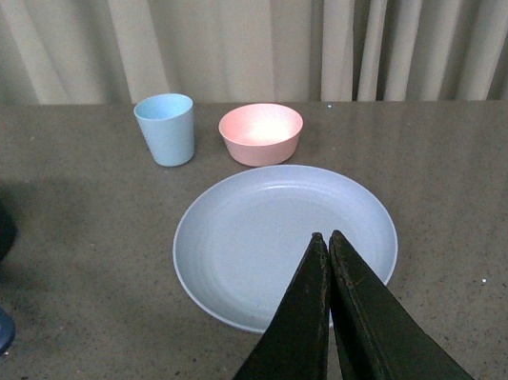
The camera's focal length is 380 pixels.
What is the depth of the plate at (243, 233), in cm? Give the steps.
True span: about 22.0 cm
Opposite edges: (180, 280), (379, 202)
Span in the image = sqrt((379 - 180)^2 + (280 - 202)^2) = 214 px
Distance from the camera = focal length * true span / span in the image = 380 * 22.0 / 214 = 39.1 cm
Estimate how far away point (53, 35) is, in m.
0.629
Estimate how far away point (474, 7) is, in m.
0.642
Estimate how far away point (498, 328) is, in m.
0.328
